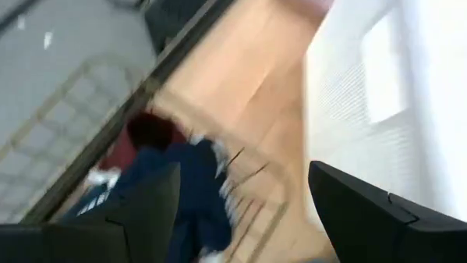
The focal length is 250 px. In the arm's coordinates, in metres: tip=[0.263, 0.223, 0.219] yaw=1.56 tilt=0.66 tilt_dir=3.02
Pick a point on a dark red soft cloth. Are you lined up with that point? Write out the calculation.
Dark red soft cloth: at (153, 131)
Where the gripper would land if it went straight down: (220, 188)
Gap right in the picture ≈ -0.064 m
Gap up in the picture ≈ 0.052 m
Picture right, in the arm's axes = (cos(yaw), sin(yaw)) = (cos(1.56), sin(1.56)) = (0.011, 1.000)
Picture up, in the arm's axes = (-sin(yaw), cos(yaw)) = (-1.000, 0.011)
Move = gap right × picture right + gap up × picture up = -0.064 × (0.011, 1.000) + 0.052 × (-1.000, 0.011) = (-0.053, -0.063) m
Target = tip + move = (0.263, 0.223) + (-0.053, -0.063) = (0.210, 0.160) m
Length of the move = √((-0.053)² + (-0.063)²) = 0.082 m
Lined up (within 0.02 m)? 0.082 ≥ 0.02, so no
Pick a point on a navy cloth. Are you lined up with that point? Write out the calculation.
Navy cloth: at (203, 225)
Where the gripper would land if it went straight down: (220, 188)
Gap right in the picture ≈ -0.016 m
Gap up in the picture ≈ -0.032 m
Picture right, in the arm's axes = (cos(yaw), sin(yaw)) = (cos(1.56), sin(1.56)) = (0.011, 1.000)
Picture up, in the arm's axes = (-sin(yaw), cos(yaw)) = (-1.000, 0.011)
Move = gap right × picture right + gap up × picture up = -0.016 × (0.011, 1.000) + (-0.032) × (-1.000, 0.011) = (0.032, -0.016) m
Target = tip + move = (0.263, 0.223) + (0.032, -0.016) = (0.295, 0.207) m
Length of the move = √(0.032² + (-0.016)²) = 0.036 m
Lined up (within 0.02 m)? 0.036 ≥ 0.02, so no
